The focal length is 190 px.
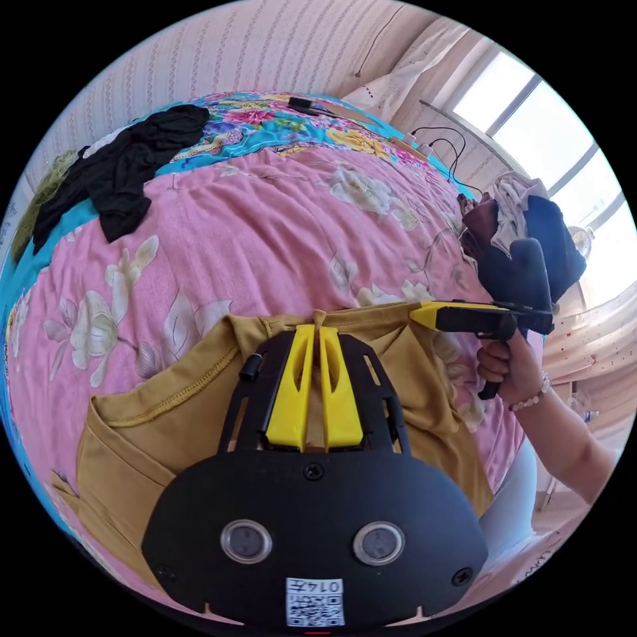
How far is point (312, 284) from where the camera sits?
0.21 m

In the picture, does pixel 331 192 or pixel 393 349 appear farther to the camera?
pixel 331 192

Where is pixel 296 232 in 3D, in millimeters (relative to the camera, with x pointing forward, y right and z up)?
(212, -30, 113)

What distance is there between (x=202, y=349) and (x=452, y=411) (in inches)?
12.46

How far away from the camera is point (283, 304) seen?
0.20 metres

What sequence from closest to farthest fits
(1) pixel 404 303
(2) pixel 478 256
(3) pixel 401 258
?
(1) pixel 404 303
(3) pixel 401 258
(2) pixel 478 256

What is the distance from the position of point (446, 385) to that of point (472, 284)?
0.25 meters

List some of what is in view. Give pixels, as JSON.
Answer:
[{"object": "overexposed window", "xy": [550, 132]}]

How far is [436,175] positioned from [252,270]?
36.57 inches

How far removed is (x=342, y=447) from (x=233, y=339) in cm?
13.8

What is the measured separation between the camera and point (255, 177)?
23.8 centimetres

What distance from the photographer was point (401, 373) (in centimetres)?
20.7

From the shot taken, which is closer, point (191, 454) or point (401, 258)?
point (191, 454)

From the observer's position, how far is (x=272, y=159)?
10.95 inches

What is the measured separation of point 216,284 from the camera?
17.0cm

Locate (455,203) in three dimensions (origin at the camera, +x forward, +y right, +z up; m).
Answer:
(0.473, 0.473, 0.427)

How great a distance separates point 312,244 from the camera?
215 mm

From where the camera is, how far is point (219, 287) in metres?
0.17
